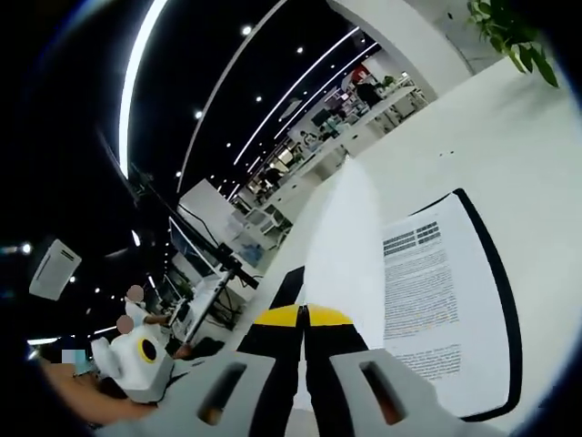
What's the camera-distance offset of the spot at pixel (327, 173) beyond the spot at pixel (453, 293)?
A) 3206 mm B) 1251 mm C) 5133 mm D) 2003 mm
A)
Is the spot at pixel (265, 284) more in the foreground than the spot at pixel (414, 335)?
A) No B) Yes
A)
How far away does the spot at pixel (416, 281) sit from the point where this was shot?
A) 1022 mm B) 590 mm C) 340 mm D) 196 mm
D)
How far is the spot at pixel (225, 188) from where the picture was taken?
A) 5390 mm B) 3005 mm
A)
